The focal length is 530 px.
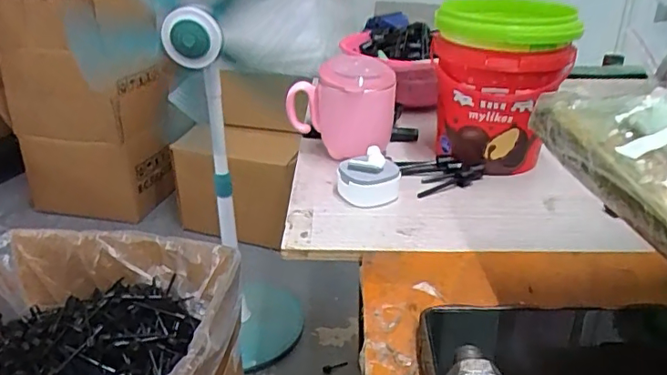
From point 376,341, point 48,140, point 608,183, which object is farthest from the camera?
point 48,140

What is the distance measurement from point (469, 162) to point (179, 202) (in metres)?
1.444

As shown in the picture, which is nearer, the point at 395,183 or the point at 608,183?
the point at 608,183

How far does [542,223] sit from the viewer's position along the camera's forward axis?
1.528ft

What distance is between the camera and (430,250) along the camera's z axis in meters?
0.426

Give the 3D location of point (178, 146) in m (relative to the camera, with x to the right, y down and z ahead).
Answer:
(-0.496, -0.129, 1.706)

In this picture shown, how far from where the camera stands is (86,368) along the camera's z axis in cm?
80.6

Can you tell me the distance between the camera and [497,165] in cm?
53.8

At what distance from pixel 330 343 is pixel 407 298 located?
40.03 inches

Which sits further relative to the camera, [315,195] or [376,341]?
[315,195]

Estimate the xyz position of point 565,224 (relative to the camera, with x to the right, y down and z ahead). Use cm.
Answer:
(20.3, 3.2, 46.8)

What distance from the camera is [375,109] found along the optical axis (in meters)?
0.544

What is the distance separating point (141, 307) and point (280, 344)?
471mm

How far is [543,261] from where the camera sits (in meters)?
0.409

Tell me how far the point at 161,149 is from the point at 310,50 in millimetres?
620

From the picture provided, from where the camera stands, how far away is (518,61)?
0.476m

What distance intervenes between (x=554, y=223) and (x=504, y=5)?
22.6 centimetres

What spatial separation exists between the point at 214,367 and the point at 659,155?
58.7 cm

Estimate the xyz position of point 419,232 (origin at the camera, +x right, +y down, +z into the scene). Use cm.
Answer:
(7.2, 3.8, 45.0)

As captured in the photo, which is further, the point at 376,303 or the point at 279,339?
the point at 279,339

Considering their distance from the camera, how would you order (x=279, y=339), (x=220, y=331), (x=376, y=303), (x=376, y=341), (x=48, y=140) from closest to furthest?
(x=376, y=341) < (x=376, y=303) < (x=220, y=331) < (x=279, y=339) < (x=48, y=140)

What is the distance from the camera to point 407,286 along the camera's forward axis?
1.246 ft

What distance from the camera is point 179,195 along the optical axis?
5.888ft
